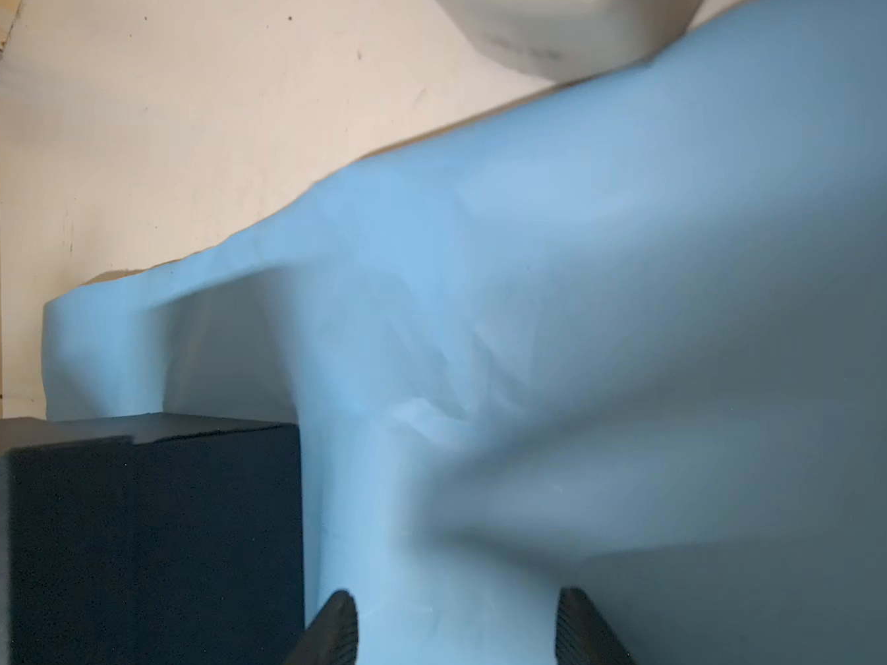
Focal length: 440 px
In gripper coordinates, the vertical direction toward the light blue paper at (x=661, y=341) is up.
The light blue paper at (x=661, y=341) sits 6.8 centimeters from the gripper's fingertips.
